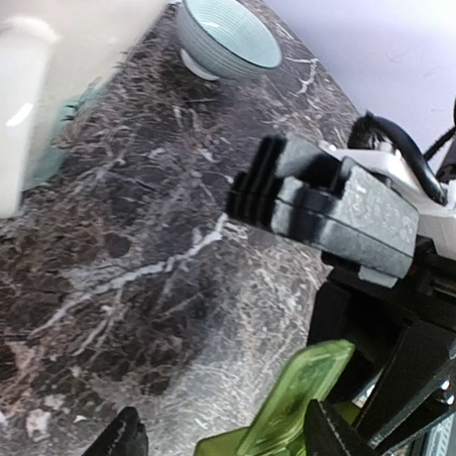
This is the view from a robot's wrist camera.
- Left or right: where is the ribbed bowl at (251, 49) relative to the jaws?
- Should be right.
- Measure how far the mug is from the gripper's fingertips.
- Around 11 centimeters to the mug.
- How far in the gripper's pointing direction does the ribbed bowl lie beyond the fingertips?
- 30 centimeters ahead.
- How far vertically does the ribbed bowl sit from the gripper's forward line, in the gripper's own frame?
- Target offset 13 centimeters up.
